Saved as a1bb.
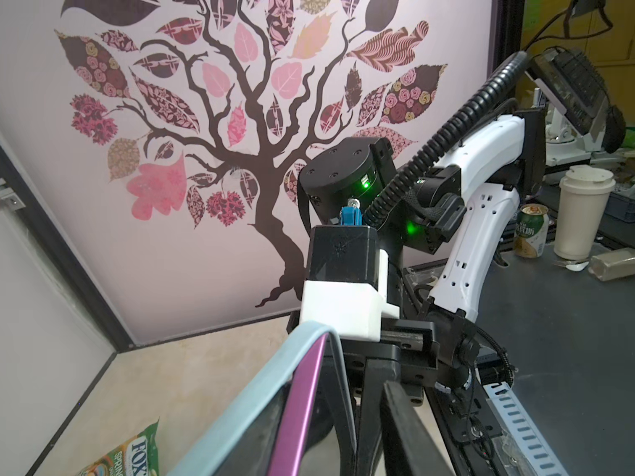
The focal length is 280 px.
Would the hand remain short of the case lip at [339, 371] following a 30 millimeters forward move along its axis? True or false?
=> False
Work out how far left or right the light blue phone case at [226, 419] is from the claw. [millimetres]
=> 27 millimeters to the left
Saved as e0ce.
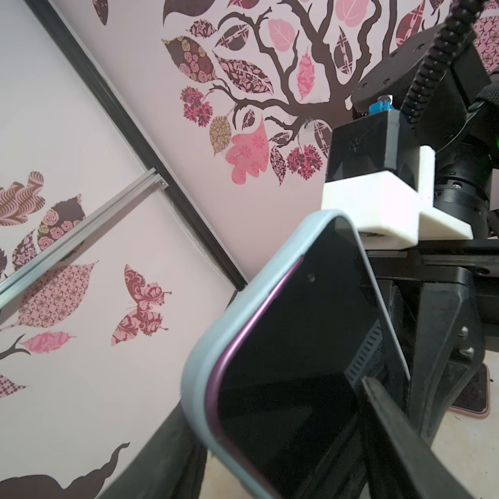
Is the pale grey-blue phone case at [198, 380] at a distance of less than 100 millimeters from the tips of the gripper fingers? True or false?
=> True
